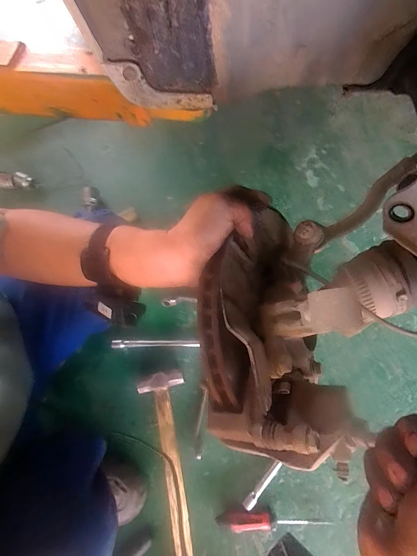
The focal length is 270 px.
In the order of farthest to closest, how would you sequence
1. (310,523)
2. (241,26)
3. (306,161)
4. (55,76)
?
(306,161), (55,76), (310,523), (241,26)

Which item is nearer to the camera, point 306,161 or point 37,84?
point 37,84

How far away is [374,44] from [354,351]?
1.903 feet

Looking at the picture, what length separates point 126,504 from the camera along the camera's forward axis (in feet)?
1.668

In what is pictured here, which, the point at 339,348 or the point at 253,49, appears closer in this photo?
the point at 253,49

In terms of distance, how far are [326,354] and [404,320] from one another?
21.5cm

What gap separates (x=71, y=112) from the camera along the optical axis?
63.7 centimetres

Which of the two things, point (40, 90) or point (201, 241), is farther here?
point (40, 90)

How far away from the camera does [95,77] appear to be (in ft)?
1.831

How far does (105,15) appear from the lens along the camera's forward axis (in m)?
0.327

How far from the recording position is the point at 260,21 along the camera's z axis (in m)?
0.371

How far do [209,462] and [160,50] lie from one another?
0.723 metres

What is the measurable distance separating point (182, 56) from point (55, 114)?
1.339 ft

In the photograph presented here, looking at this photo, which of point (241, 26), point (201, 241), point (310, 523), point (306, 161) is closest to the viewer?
point (201, 241)

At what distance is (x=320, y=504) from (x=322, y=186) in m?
0.792

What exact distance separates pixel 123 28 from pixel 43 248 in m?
0.278

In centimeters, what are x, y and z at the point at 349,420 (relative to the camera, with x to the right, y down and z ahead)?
(13.8, 14.0, 24.7)

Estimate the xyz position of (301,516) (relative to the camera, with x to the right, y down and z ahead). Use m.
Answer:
(0.187, 0.477, 0.502)

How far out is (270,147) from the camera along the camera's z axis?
0.837 meters

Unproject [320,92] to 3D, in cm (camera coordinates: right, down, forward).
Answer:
(36.3, -59.1, 86.2)

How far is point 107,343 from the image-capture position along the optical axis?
675 millimetres

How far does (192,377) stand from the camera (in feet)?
2.082

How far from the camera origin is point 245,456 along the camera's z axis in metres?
0.549
